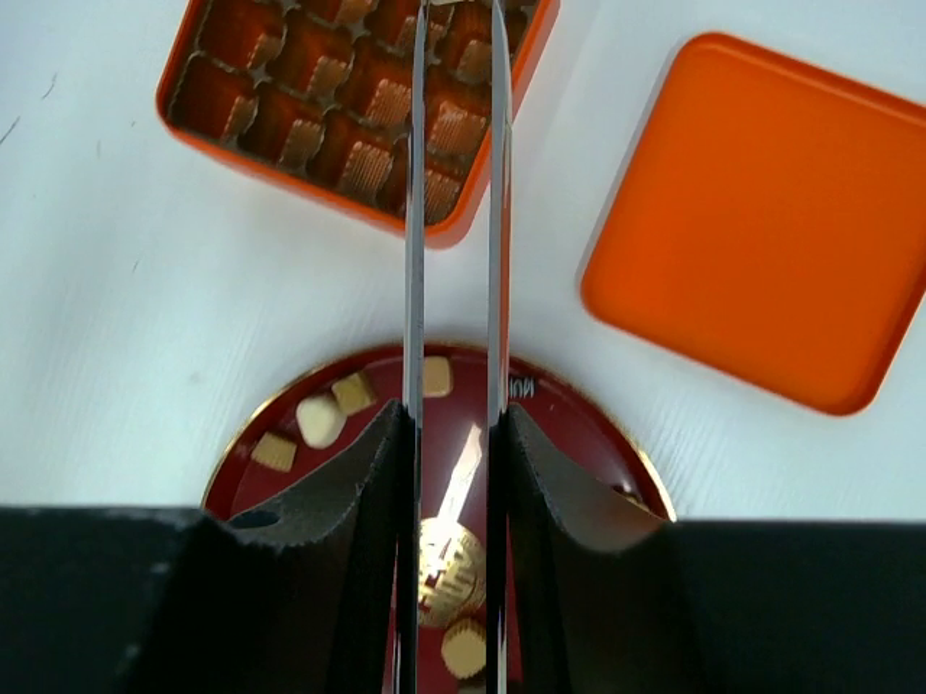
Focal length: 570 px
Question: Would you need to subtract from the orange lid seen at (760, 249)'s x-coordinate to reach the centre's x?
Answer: Yes

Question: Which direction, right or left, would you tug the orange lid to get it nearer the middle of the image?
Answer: Left

